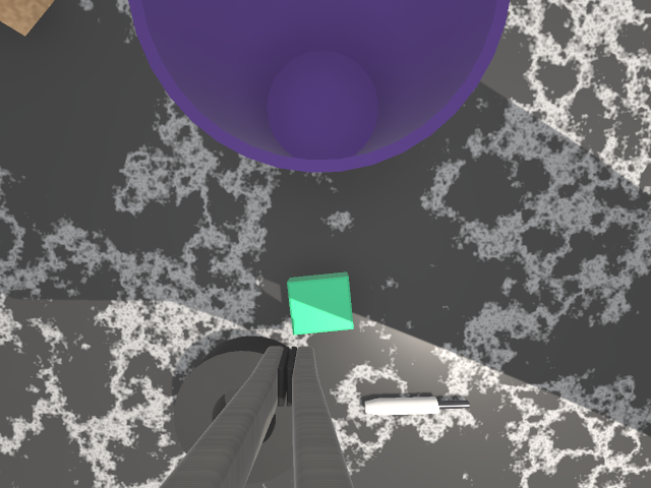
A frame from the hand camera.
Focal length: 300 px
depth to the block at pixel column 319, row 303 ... 14.9 cm
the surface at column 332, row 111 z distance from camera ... 15.2 cm
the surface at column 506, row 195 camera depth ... 15.9 cm
